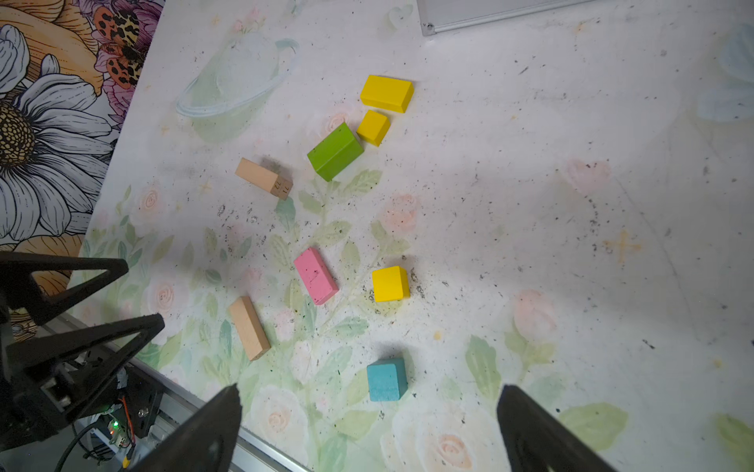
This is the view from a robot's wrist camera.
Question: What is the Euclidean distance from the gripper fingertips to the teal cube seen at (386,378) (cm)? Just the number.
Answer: 16.3

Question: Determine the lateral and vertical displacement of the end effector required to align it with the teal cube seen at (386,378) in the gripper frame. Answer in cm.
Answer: right 1.7, down 12.2

